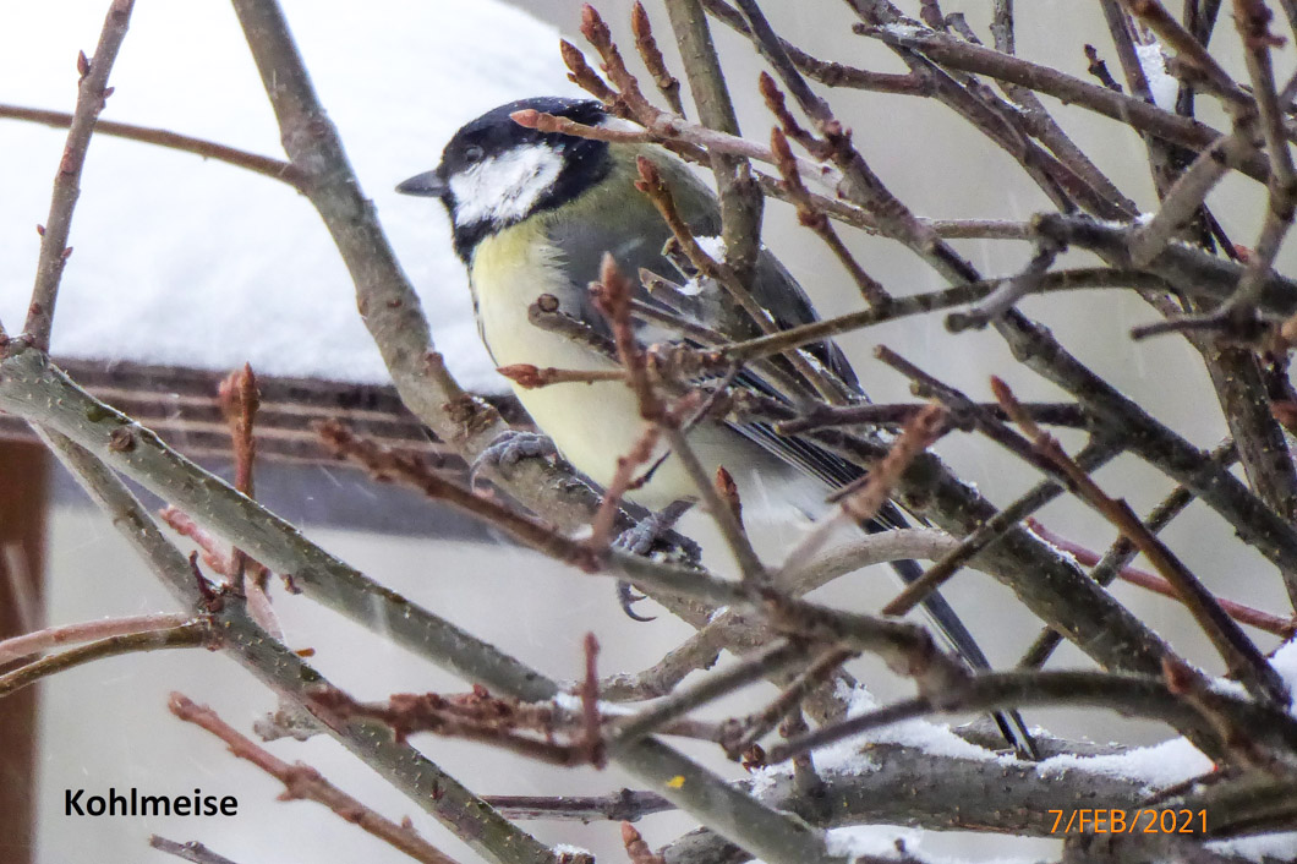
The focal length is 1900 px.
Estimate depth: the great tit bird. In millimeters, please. 297 mm
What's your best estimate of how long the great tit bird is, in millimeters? 133 mm
